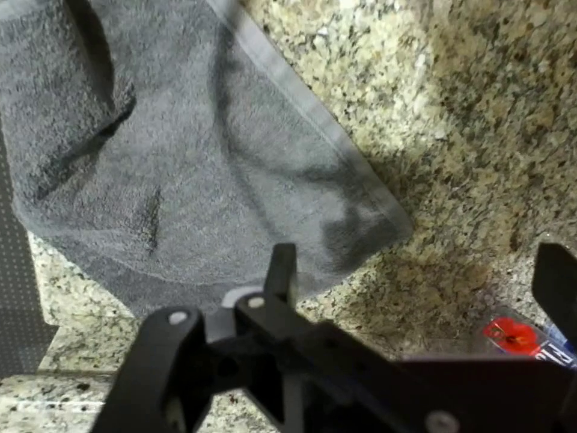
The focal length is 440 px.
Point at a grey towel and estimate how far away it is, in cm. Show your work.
Position in the image: (177, 150)
Endpoints: (8, 162), (345, 132)
Size in the image = sqrt((345 - 8)^2 + (162 - 132)^2) = 338 px
True size: about 25.9 cm
Depth = focal length * true size / size in the image = 440 * 25.9 / 338 = 33.7 cm
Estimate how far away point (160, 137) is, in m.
0.36
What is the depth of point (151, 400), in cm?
8.2
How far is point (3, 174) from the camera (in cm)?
132.1
